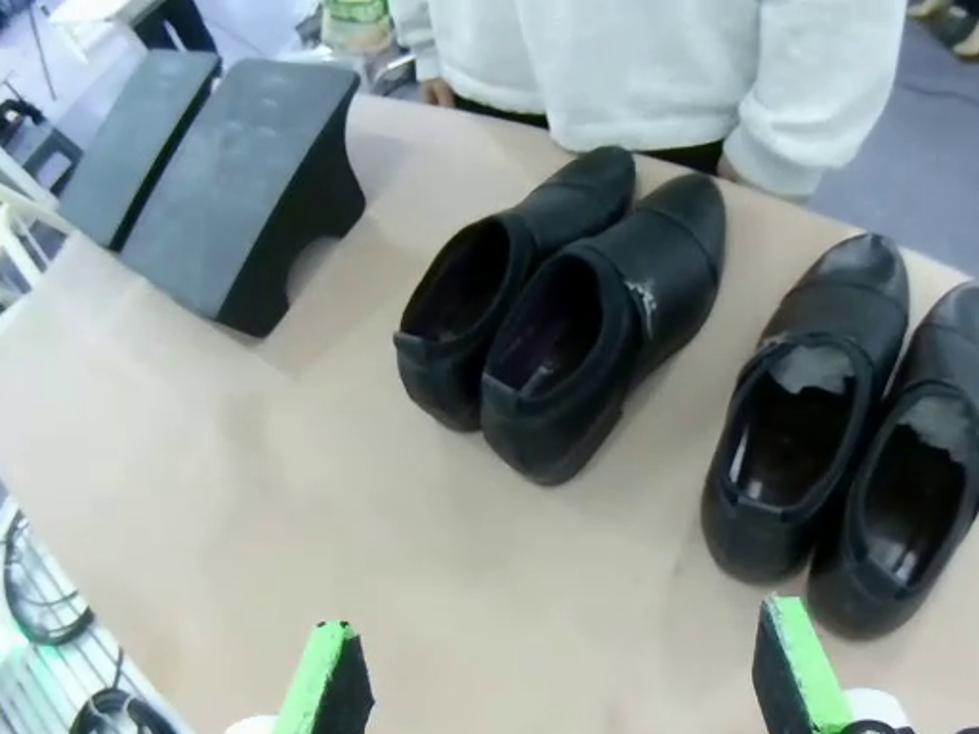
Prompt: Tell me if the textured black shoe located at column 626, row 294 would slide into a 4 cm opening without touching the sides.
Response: No.

